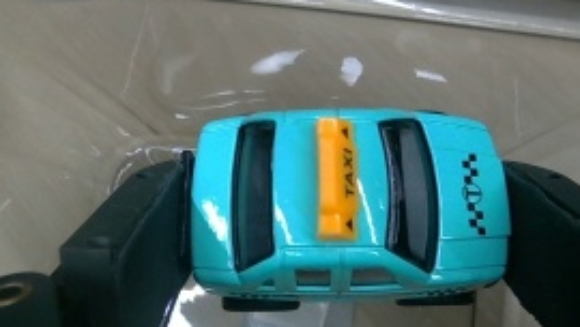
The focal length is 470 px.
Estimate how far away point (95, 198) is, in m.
0.230
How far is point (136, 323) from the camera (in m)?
0.070
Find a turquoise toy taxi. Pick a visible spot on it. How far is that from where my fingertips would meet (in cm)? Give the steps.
Where the fingertips would meet: at (339, 186), depth ≈ 11.2 cm
Turquoise toy taxi: at (346, 201), depth ≈ 8.2 cm
Ahead = object depth - fingertip depth = 8.2 - 11.2 = -3.0 cm
Right of the fingertips ≈ -0.1 cm
Down from the fingertips ≈ 0.1 cm
Total distance = √(ahead² + right² + down²) = √((-3.0)² + (-0.1)² + 0.1²) = 3.0 cm
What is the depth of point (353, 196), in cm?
8.3
